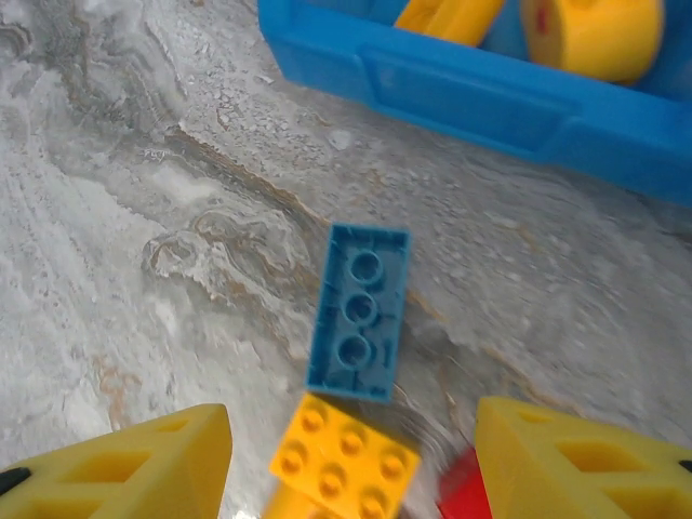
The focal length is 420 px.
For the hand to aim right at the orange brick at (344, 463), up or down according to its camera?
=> down
